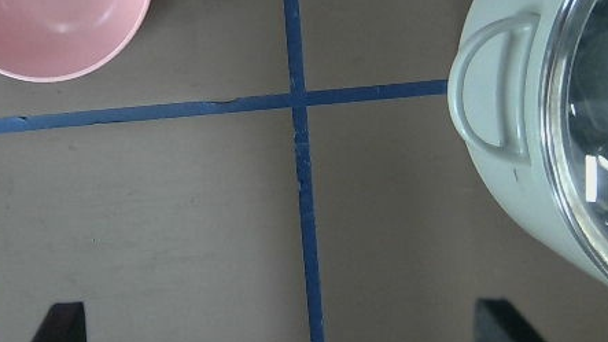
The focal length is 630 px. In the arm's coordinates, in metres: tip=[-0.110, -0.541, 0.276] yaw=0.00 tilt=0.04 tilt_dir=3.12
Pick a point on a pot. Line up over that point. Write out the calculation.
Pot: at (503, 72)
Spot straight below the gripper: (261, 129)
Offset right in the picture ~ 0.122 m
Offset up in the picture ~ 0.047 m
Picture right, in the arm's axes = (cos(yaw), sin(yaw)) = (cos(0.00), sin(0.00)) = (1.000, 0.000)
Picture up, in the arm's axes = (-sin(yaw), cos(yaw)) = (0.000, 1.000)
Move = offset right * picture right + offset up * picture up = 0.122 * (1.000, 0.000) + 0.047 * (0.000, 1.000) = (0.122, 0.047) m
Goal = tip + move = (-0.110, -0.541) + (0.122, 0.047) = (0.012, -0.494) m
Length of the move = sqrt(0.122**2 + 0.047**2) = 0.131 m
Lined up before the move (within 0.02 m)? 0.131 >= 0.02, so no
